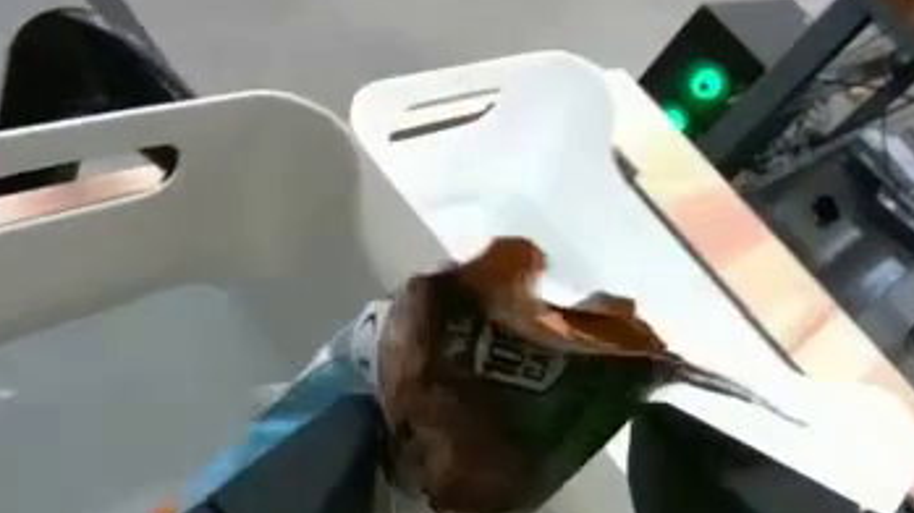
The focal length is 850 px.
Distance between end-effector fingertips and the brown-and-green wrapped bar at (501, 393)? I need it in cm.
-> 2.0 cm
